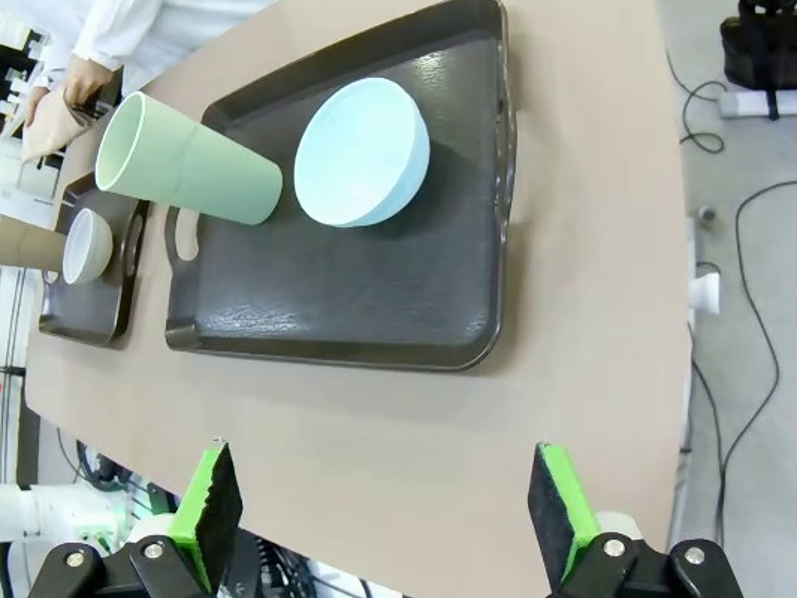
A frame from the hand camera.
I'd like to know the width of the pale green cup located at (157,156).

About 72 millimetres.

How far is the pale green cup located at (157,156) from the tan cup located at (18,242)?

About 561 millimetres.

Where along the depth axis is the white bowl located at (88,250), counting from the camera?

About 682 millimetres.

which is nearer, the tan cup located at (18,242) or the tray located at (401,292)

The tray.

